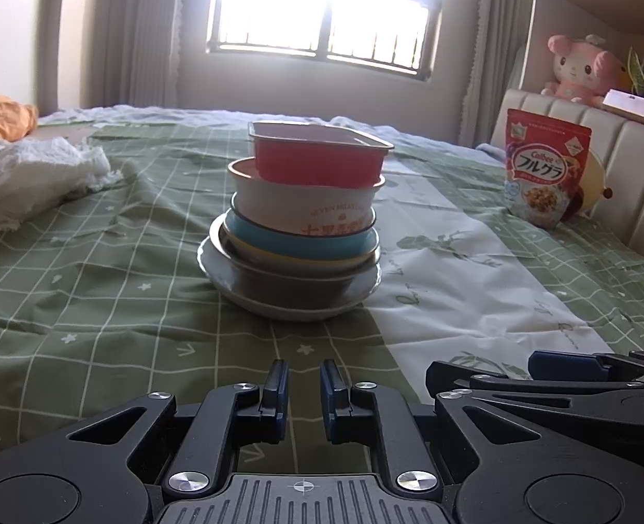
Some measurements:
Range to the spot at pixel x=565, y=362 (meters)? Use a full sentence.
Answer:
The depth of the spot at pixel x=565, y=362 is 0.185m.
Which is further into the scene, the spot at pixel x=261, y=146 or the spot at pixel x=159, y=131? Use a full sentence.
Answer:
Of the two, the spot at pixel x=261, y=146 and the spot at pixel x=159, y=131, the farther is the spot at pixel x=159, y=131.
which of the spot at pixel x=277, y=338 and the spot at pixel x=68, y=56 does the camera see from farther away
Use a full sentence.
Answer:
In terms of distance to the camera, between the spot at pixel x=277, y=338 and the spot at pixel x=68, y=56 the larger belongs to the spot at pixel x=68, y=56.
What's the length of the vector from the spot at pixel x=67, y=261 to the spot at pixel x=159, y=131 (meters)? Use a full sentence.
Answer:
The distance from the spot at pixel x=67, y=261 to the spot at pixel x=159, y=131 is 0.740m.
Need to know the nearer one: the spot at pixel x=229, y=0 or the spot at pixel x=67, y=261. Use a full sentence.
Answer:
Comparing the spot at pixel x=229, y=0 with the spot at pixel x=67, y=261, the nearer to the camera is the spot at pixel x=67, y=261.
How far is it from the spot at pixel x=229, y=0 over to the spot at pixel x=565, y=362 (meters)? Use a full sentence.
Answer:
Going straight from the spot at pixel x=229, y=0 to the spot at pixel x=565, y=362 covers 2.597m.
